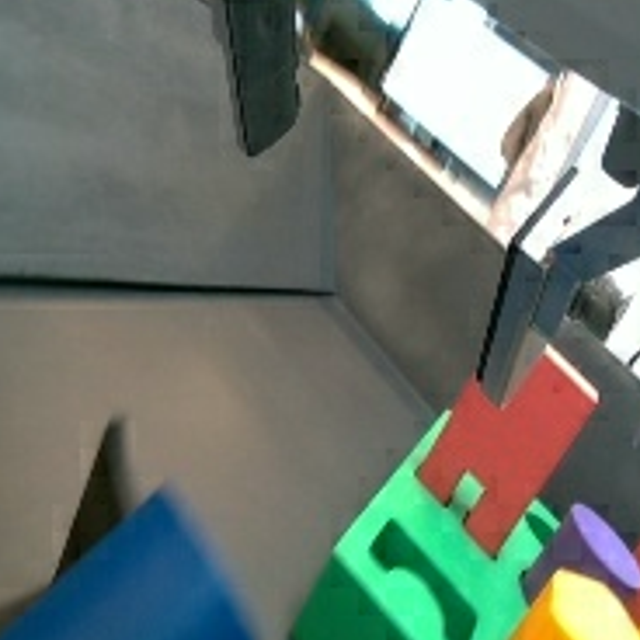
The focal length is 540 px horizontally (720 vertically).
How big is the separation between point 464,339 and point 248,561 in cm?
34.0

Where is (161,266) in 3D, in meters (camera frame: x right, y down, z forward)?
(-0.125, -0.032, 0.438)

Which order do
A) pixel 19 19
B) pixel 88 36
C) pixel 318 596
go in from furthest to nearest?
pixel 88 36
pixel 19 19
pixel 318 596

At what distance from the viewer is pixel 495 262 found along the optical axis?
56.1cm

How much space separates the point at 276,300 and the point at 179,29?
20.5 cm

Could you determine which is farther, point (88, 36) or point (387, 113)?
point (387, 113)

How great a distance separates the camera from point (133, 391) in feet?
1.136

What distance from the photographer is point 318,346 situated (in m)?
0.531

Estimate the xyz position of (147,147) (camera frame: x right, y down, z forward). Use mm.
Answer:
(-137, -103, 441)

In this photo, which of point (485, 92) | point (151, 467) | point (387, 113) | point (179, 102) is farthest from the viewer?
point (387, 113)

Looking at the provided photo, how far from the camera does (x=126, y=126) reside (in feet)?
1.401

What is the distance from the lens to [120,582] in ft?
0.510

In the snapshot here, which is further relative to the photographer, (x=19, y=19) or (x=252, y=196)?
(x=252, y=196)

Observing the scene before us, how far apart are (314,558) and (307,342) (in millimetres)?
215

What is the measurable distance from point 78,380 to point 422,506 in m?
0.216

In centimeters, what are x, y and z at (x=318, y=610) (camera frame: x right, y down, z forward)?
(-0.1, 11.1, 27.3)

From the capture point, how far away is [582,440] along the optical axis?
20.02 inches

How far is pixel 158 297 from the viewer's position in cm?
43.4

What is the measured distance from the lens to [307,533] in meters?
0.344

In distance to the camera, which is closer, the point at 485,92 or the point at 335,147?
the point at 335,147

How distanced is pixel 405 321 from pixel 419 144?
2017 mm

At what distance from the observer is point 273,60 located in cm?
15.2

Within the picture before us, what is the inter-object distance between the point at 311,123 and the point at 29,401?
1.414ft
